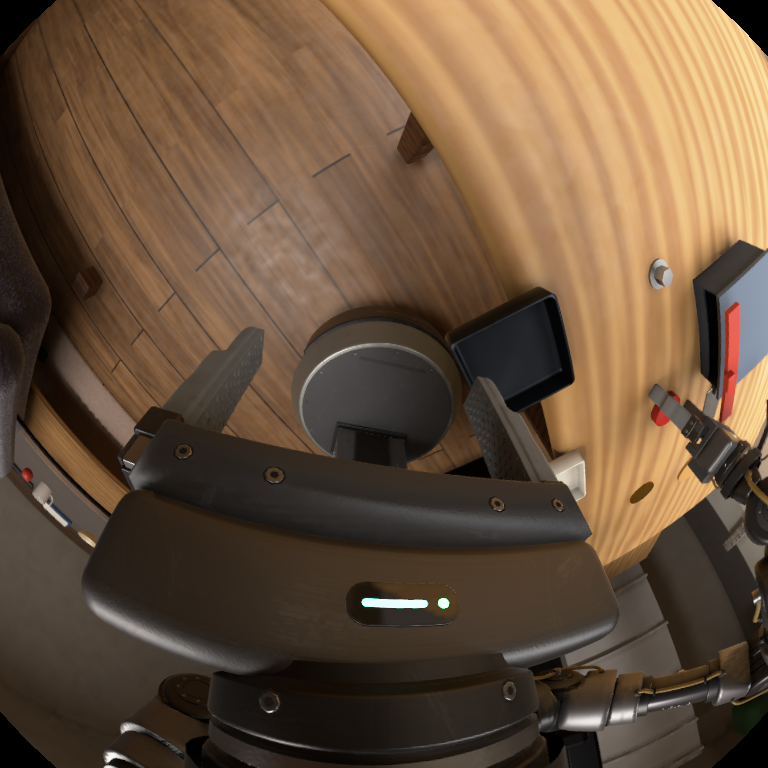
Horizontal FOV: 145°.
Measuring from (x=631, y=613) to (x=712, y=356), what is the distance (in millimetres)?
2992

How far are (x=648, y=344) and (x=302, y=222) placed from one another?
926 mm

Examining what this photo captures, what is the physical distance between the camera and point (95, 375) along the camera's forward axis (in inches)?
42.27

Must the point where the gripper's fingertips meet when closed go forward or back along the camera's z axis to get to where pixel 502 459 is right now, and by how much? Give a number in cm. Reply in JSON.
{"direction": "back", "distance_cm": 3.6}

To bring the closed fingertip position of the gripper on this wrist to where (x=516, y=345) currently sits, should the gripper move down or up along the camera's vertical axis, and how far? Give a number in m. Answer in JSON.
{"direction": "up", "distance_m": 0.026}

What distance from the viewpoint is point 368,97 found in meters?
0.62

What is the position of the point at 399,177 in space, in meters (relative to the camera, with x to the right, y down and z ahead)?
(0.047, -0.623, 0.771)

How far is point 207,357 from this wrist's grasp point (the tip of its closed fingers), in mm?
78

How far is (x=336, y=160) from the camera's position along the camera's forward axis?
73.4 cm

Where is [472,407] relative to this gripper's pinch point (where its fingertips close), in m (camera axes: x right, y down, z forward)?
(0.053, 0.020, 0.000)

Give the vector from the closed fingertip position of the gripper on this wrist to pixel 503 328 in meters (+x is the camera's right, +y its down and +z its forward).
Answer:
(0.105, -0.038, 0.081)

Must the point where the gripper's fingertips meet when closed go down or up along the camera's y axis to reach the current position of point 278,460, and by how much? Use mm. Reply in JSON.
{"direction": "down", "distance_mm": 24}

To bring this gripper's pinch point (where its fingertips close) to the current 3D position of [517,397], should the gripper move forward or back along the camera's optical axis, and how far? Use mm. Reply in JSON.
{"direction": "forward", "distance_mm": 113}

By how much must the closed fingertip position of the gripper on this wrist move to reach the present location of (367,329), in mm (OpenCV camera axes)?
(-38, -140, 661)

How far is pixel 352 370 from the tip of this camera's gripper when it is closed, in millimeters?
684

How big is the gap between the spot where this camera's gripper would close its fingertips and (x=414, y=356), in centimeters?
67.2

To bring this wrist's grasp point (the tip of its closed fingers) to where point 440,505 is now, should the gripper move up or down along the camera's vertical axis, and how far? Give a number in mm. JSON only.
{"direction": "down", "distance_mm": 34}

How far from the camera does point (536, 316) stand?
8.97 inches

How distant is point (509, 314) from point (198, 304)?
3.610 ft

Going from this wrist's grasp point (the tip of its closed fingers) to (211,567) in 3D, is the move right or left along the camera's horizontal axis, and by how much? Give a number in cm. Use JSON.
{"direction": "left", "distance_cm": 2.0}
